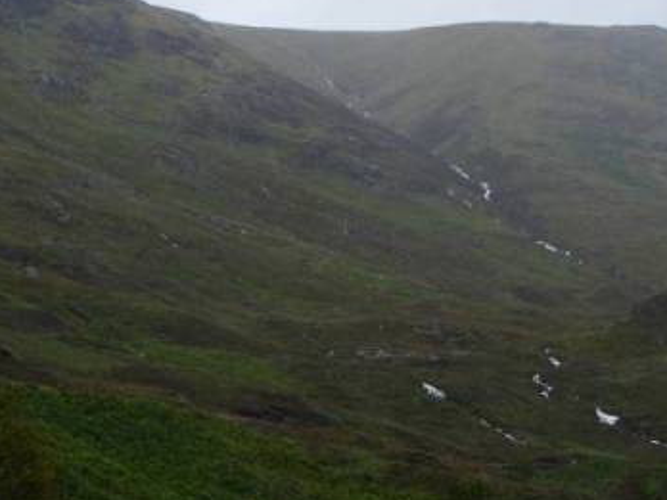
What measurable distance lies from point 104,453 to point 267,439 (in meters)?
15.8

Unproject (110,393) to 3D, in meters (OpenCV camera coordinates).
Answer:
(-10.06, 6.50, 64.24)

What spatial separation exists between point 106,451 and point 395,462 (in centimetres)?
2116

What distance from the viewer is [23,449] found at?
72.9 ft

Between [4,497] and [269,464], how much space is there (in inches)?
1493

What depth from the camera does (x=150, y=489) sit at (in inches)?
1833

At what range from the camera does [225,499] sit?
5067cm

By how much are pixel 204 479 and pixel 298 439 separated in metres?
18.2

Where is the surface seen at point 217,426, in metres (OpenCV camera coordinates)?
(-5.12, 7.82, 62.78)

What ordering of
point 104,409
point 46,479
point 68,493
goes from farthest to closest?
point 104,409, point 68,493, point 46,479

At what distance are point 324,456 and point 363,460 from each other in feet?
7.66

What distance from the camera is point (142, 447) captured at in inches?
2119

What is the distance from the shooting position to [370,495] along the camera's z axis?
5860 cm

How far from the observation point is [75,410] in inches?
2151

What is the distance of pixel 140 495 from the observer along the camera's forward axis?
45.2 metres

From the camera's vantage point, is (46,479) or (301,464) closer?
(46,479)

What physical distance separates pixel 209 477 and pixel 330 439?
73.3 ft

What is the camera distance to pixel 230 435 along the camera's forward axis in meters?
62.0

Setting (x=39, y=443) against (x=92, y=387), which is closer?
(x=39, y=443)

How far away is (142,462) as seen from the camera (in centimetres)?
5171

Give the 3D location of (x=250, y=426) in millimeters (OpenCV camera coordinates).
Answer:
(-4193, 8906, 71403)

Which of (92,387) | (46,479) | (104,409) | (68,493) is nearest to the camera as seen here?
(46,479)

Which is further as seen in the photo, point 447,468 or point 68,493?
point 447,468
